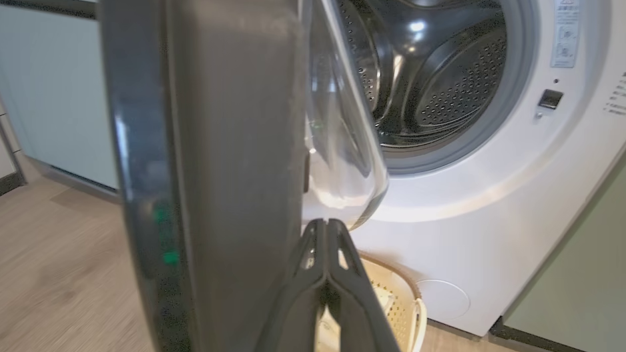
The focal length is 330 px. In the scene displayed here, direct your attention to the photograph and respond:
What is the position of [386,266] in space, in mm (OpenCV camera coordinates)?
(134, 166, 591)

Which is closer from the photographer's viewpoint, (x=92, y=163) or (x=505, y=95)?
(x=505, y=95)

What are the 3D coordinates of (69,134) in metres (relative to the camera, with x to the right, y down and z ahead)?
(-0.560, -0.096, 0.762)

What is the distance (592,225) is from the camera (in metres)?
0.426

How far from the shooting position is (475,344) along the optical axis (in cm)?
63.3

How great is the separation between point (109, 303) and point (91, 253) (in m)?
0.160

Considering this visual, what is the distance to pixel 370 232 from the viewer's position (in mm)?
585

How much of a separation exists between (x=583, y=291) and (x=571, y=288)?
0.019 metres

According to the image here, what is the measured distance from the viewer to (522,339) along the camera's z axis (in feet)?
1.982

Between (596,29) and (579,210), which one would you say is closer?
(596,29)

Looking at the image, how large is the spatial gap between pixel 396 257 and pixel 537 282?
0.230 meters

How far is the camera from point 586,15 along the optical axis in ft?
1.074

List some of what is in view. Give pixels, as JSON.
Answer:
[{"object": "drum", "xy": [429, 61]}]

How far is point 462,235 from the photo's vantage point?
51.4 cm

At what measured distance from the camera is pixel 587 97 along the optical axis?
0.360 metres

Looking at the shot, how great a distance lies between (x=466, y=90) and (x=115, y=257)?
2.571ft

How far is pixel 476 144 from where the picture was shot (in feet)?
1.476

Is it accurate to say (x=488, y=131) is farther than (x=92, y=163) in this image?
No
